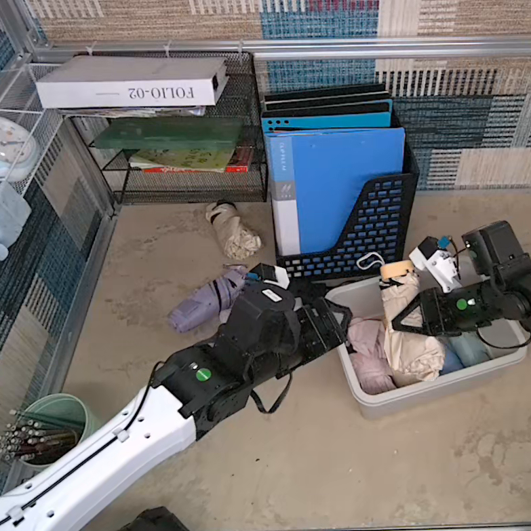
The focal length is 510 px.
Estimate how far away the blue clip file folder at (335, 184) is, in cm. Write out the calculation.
Opposite edges: (335, 128), (335, 241)
Physical size ≈ 21.7 cm
Size in the image = 241 − 128 = 113 px
Distance from the camera = focal length × physical size / size in the image = 510 × 21.7 / 113 = 97.9 cm
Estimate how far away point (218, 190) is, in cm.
124.1
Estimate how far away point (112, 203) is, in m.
1.233
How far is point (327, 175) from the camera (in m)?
0.928
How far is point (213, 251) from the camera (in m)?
1.134
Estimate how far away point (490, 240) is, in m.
0.659
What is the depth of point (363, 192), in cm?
89.8
